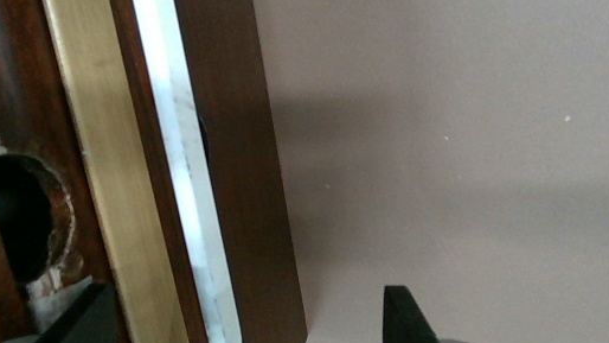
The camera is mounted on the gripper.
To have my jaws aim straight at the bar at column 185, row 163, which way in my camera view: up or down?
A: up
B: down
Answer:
A
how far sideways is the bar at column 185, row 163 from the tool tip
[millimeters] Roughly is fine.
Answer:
left 19 millimeters
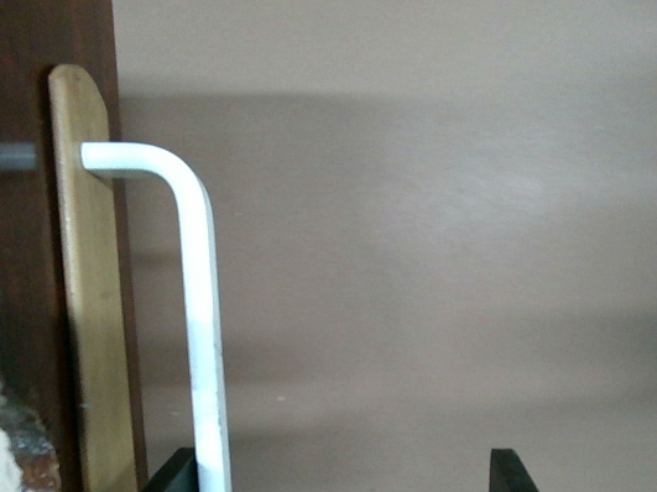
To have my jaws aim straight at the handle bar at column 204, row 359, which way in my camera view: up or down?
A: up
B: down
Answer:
A
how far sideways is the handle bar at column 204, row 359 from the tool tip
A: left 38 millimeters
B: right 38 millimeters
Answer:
A
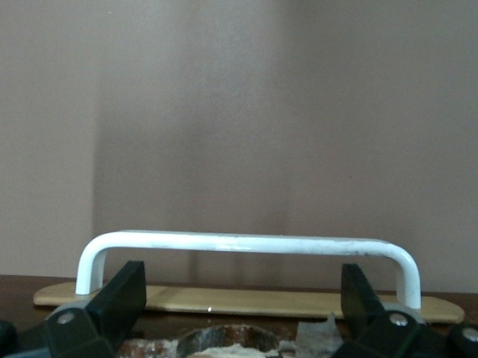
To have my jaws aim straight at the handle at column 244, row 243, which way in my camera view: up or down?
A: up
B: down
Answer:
A
